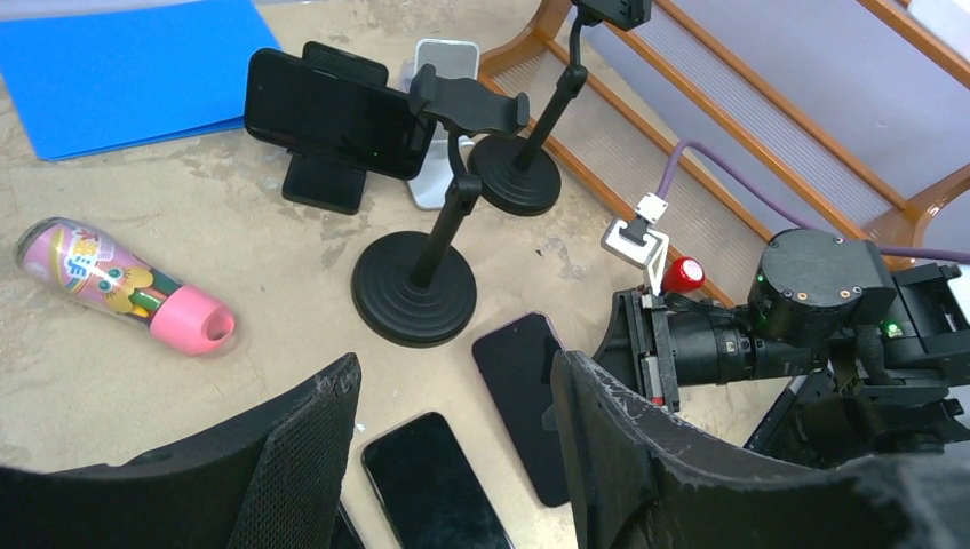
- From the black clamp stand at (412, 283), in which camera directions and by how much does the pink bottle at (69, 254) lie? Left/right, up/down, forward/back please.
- 203 millimetres left, 19 millimetres up and 116 millimetres back
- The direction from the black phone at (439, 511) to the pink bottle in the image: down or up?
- up
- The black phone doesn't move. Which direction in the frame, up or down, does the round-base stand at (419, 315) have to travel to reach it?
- down
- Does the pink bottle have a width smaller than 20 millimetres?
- no
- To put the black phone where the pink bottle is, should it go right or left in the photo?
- left
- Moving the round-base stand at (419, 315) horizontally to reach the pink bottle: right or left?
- left
